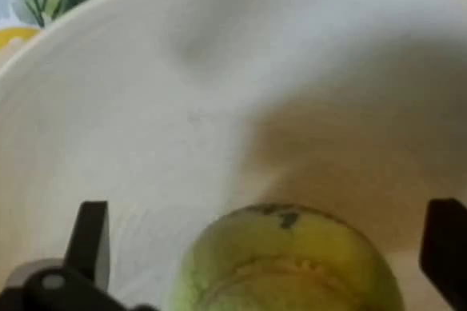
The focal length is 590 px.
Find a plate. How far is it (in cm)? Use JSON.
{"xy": [309, 79], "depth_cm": 16.6}
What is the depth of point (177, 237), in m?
0.19
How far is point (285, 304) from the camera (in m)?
0.14
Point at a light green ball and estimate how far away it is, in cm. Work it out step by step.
Location: (285, 285)
Opposite edges: (174, 284), (391, 271)
Size in pixels = √((391 - 174)² + (284 - 271)²) = 217 px
Actual size ≈ 5.5 cm
Distance = focal length × actual size / size in pixels = 590 × 5.5 / 217 = 15.0 cm
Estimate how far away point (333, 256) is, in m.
0.14
